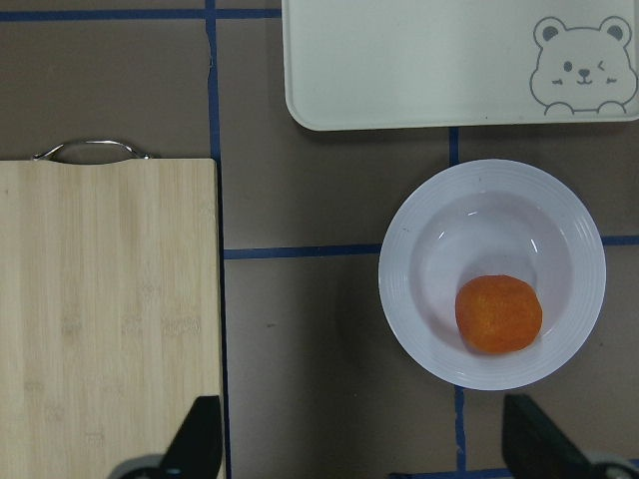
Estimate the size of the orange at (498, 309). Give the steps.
Actual span ≈ 7.0 cm
Edge pixels: (498, 275), (498, 352)
Span in the image = 352 − 275 = 77 px
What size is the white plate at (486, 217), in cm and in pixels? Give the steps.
Actual span ≈ 22.2 cm
Edge pixels: (411, 355), (573, 194)
Span in the image = √((573 − 411)² + (355 − 194)²) = 228 px
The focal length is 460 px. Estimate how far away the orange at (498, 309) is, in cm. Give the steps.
Depth = focal length × actual span ÷ span in the image = 460 × 7.0 ÷ 77 = 41.8 cm
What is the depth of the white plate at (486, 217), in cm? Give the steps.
Depth = focal length × actual span ÷ span in the image = 460 × 22.2 ÷ 228 = 44.8 cm
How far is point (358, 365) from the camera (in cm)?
47.3
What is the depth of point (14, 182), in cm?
44.7
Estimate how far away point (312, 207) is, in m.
0.468
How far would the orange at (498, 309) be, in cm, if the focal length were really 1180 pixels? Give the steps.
Depth = focal length × actual span ÷ span in the image = 1180 × 7.0 ÷ 77 = 107.3 cm
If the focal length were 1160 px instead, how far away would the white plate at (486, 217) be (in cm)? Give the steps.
Depth = focal length × actual span ÷ span in the image = 1160 × 22.2 ÷ 228 = 112.9 cm
